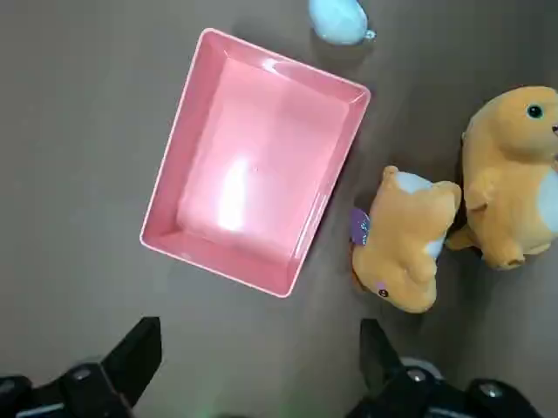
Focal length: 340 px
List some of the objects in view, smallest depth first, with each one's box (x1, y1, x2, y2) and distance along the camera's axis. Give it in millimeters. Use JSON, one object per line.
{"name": "yellow plush toy", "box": [447, 86, 558, 269], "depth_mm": 448}
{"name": "light blue balloon", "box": [309, 0, 376, 45], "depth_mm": 470}
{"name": "yellow plush toy", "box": [351, 166, 461, 313], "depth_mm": 476}
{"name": "light blue balloon", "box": [396, 172, 446, 259], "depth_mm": 481}
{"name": "pink plastic tray", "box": [140, 29, 371, 297], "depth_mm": 560}

